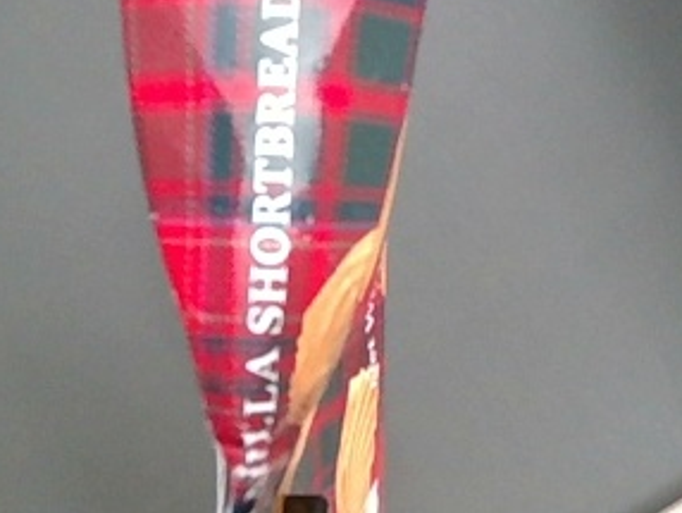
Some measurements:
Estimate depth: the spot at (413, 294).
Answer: around 591 mm
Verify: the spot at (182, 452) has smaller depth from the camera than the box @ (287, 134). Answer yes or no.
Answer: no
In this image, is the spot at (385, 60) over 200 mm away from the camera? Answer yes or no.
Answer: no
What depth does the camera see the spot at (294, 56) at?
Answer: around 117 mm
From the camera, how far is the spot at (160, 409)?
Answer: around 598 mm
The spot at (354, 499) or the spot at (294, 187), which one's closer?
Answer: the spot at (294, 187)
